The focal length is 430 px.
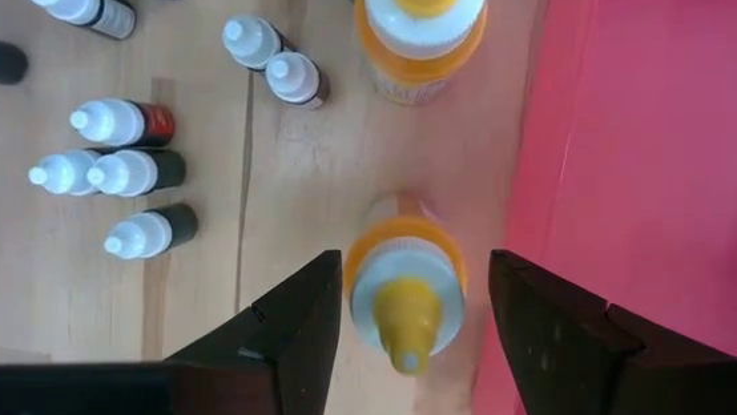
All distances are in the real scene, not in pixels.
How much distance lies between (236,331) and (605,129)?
17.8cm

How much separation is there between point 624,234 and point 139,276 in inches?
8.78

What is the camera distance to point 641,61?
17.8 cm

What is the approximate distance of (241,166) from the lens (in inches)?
7.70

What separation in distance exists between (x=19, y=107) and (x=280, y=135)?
120 mm

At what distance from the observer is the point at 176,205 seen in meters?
0.194

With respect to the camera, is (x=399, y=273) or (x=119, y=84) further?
(x=119, y=84)

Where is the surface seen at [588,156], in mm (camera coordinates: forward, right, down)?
(185, 97, -22)

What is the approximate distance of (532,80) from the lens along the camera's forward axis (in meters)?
0.183

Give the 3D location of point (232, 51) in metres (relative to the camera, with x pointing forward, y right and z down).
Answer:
(0.149, -0.047, -0.054)

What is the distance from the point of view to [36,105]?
198mm

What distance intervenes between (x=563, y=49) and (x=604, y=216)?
0.075 metres

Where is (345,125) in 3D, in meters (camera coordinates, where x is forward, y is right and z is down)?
(0.190, -0.010, -0.036)

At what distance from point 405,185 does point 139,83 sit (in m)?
0.127

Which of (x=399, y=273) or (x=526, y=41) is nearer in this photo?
(x=399, y=273)

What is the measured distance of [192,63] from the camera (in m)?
0.191

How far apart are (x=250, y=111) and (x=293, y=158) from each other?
0.092ft

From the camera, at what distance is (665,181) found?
0.604ft

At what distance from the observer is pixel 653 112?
0.181 metres

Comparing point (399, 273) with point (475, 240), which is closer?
point (399, 273)

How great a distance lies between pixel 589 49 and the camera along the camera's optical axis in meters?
0.179
